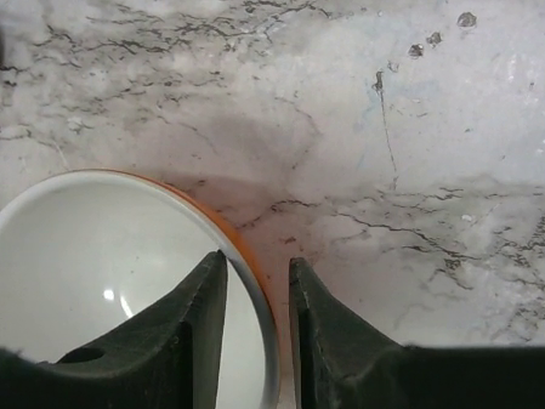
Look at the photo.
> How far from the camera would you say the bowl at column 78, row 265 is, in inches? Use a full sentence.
The bowl at column 78, row 265 appears at a camera distance of 7.7 in.
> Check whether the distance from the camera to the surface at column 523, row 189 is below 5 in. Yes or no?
No
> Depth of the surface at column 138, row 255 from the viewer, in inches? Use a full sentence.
The surface at column 138, row 255 has a depth from the camera of 7.9 in.
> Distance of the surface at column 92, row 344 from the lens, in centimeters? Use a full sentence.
Relative to the camera, the surface at column 92, row 344 sits at a depth of 8.3 cm.
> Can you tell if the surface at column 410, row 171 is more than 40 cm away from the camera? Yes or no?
No
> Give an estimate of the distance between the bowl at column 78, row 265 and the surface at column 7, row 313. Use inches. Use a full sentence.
Going straight from the bowl at column 78, row 265 to the surface at column 7, row 313 covers 1.2 in.
